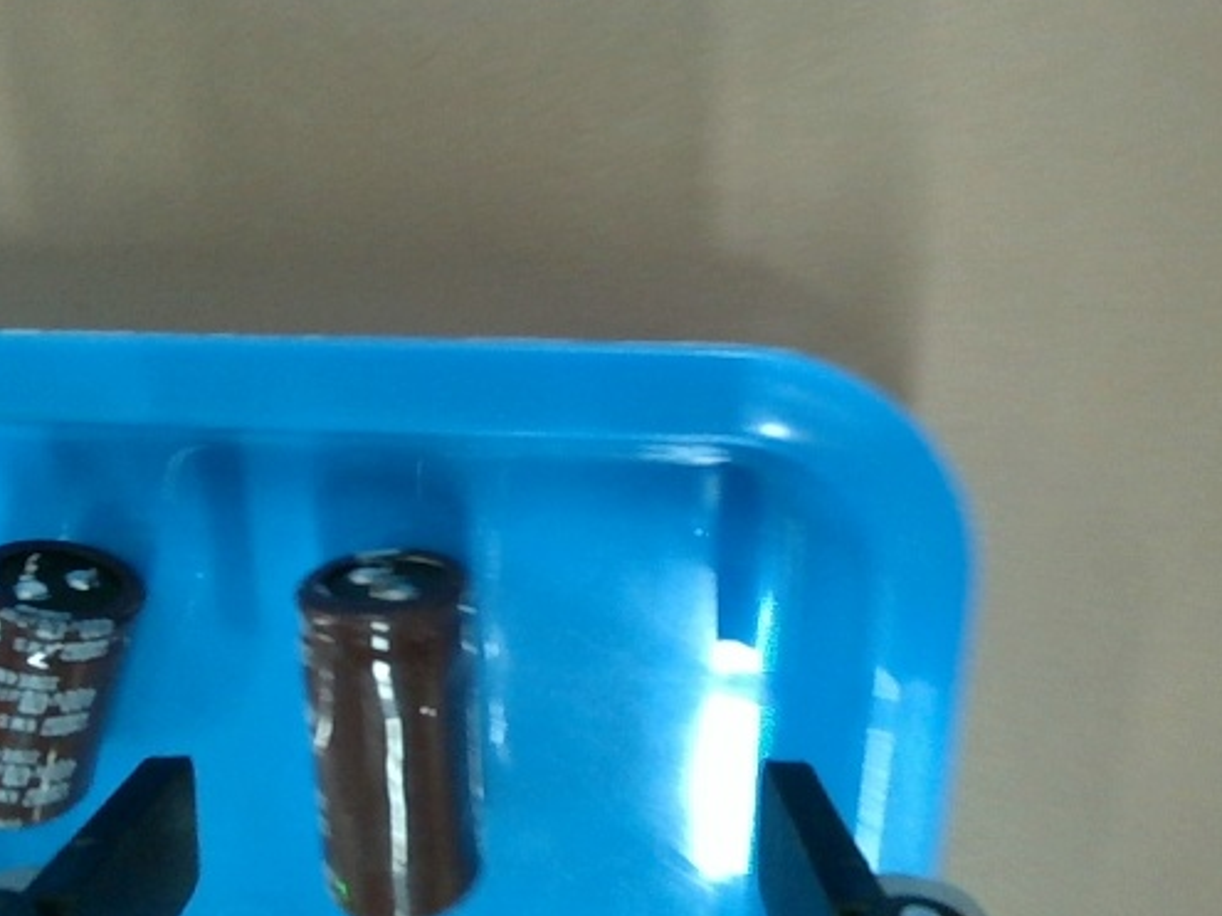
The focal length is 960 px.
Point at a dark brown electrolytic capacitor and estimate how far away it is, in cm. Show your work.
Pixel: (391, 734)
Endpoints: (314, 742), (470, 736)
Size in the image = √((470 − 314)² + (742 − 736)²) = 156 px
Physical size ≈ 2.7 cm
Depth = focal length × physical size ÷ size in the image = 960 × 2.7 ÷ 156 = 16.6 cm
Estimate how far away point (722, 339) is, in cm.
16.5
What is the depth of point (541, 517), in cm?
17.5
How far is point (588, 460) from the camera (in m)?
0.17
